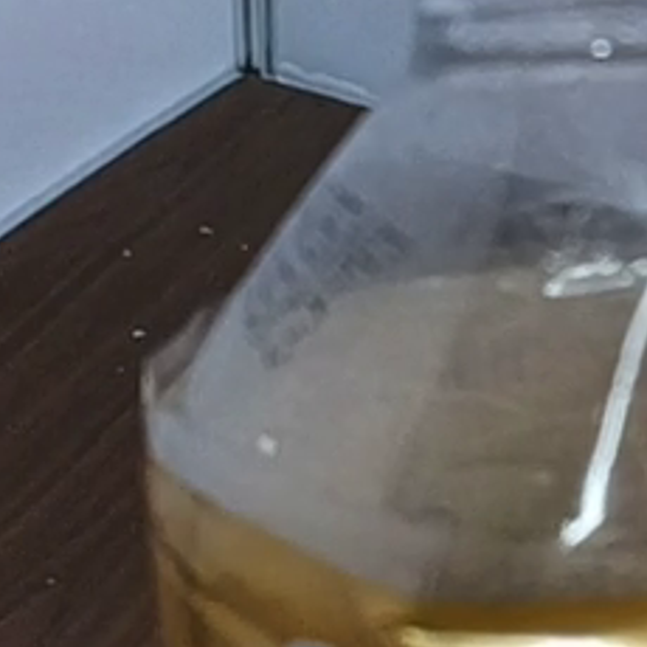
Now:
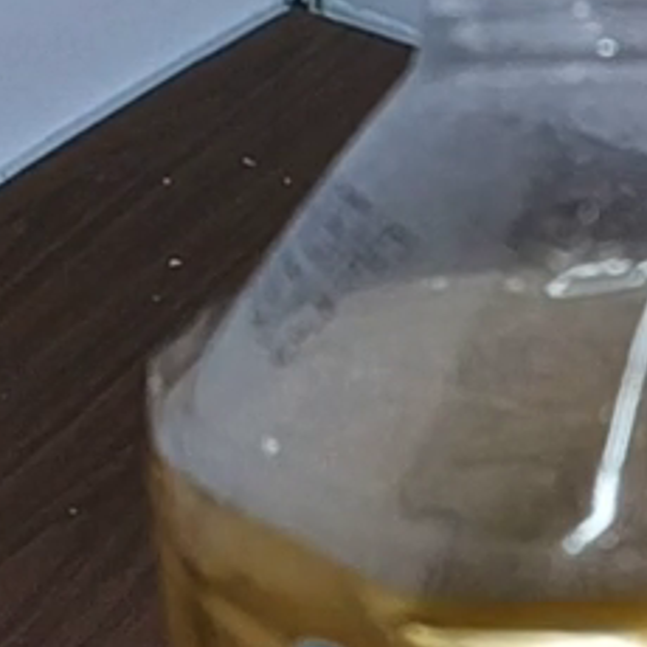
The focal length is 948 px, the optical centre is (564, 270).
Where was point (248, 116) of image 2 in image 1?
[206, 184]
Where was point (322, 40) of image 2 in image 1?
[273, 106]
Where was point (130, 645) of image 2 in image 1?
out of view
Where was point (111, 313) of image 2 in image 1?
[79, 385]
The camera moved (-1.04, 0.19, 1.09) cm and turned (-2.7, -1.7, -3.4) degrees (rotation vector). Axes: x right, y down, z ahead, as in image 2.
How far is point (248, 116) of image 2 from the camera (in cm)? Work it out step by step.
Match in image 1: (206, 184)
Lens distortion: too large to triangulate
Depth by eye ~ 66.4 cm
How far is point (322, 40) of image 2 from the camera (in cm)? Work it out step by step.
Match in image 1: (273, 106)
Lens distortion: too large to triangulate
Depth by eye ~ 76.7 cm
